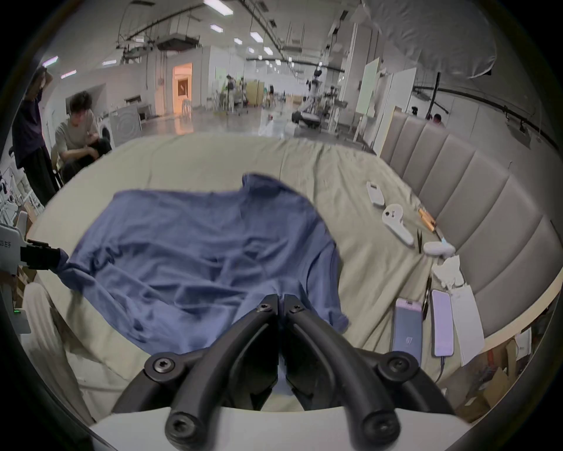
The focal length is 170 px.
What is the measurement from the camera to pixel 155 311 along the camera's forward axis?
0.181 meters

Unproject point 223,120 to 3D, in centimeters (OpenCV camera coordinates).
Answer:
(-154.0, -274.9, 363.8)

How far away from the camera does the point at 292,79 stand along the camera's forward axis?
4503mm

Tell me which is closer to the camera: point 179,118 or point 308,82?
point 308,82

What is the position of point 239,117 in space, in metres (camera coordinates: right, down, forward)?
(-1.204, -3.104, 4.029)

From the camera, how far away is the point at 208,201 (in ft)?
1.268

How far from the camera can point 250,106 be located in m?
5.297

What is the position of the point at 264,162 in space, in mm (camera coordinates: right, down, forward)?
(-66, -237, 595)

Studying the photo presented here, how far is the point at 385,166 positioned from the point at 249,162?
0.732 m

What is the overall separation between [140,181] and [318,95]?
3.917m

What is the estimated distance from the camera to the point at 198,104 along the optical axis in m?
4.888

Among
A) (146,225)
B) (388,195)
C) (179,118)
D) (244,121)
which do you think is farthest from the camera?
(179,118)

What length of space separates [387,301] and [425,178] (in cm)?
59.5

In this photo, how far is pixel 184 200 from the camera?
0.386 meters

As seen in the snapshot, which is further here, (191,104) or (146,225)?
(191,104)

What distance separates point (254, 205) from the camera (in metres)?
0.386

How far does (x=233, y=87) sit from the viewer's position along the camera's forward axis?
14.142 feet

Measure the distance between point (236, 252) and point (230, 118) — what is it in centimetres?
479.8

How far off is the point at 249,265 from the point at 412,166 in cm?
81.6

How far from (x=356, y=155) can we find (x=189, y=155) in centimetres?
87.0

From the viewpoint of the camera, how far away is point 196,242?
0.990 feet

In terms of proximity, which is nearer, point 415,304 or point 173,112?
point 415,304

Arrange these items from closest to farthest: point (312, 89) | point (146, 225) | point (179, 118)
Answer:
1. point (146, 225)
2. point (312, 89)
3. point (179, 118)
